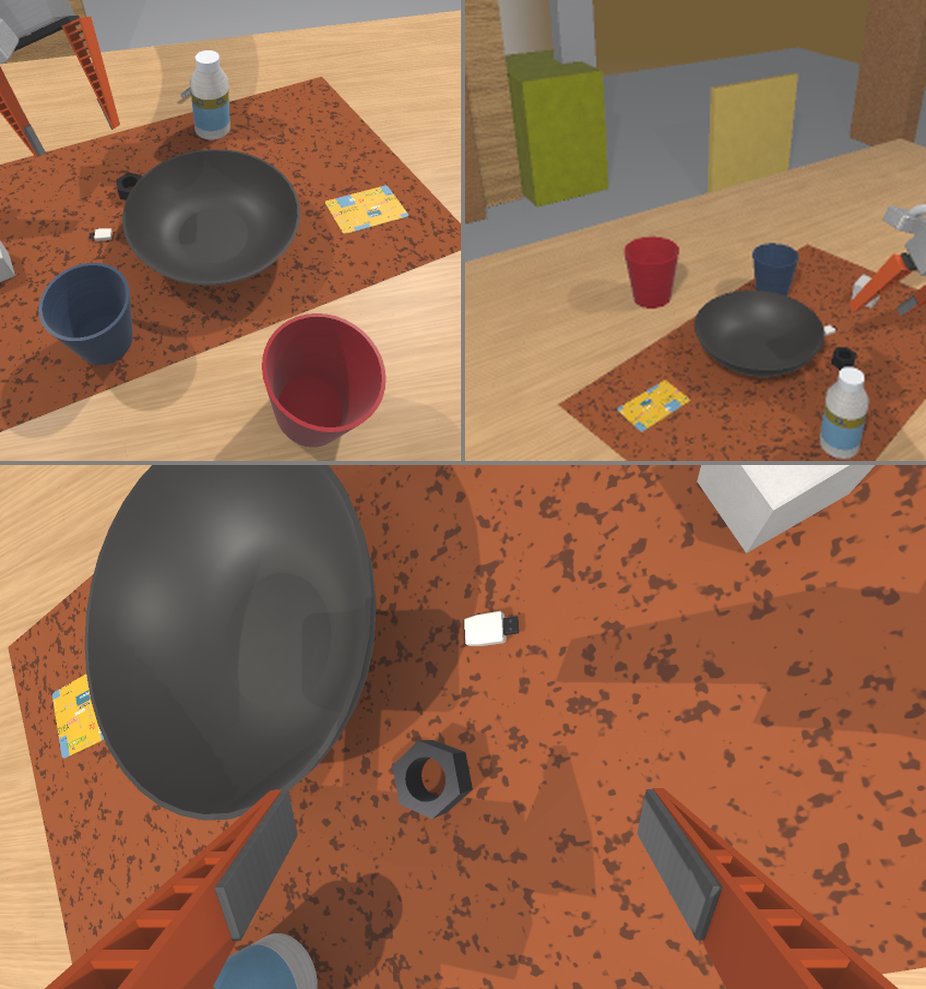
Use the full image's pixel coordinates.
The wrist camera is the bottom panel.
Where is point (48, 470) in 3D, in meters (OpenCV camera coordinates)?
(-0.339, -0.210, 0.348)

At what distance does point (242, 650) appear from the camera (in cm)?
26.0

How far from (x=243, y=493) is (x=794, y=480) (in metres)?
0.251

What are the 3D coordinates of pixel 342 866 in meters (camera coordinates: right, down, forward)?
(-0.067, 0.077, 0.236)

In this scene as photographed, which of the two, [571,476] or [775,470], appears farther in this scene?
[571,476]

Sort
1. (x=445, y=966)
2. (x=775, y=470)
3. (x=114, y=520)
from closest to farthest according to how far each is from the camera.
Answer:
(x=775, y=470), (x=445, y=966), (x=114, y=520)

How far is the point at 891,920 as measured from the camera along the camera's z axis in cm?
15.0

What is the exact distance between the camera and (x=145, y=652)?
25.9cm

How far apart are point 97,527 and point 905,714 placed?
0.488 m

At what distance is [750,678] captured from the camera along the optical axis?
0.548 ft

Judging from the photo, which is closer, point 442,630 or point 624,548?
point 624,548

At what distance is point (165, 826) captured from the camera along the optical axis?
289 millimetres

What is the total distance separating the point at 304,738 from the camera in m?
0.232

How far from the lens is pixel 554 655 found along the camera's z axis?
7.67 inches

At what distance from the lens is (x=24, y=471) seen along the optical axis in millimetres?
361

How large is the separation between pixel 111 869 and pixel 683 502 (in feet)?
1.373

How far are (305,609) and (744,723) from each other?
22.3 centimetres
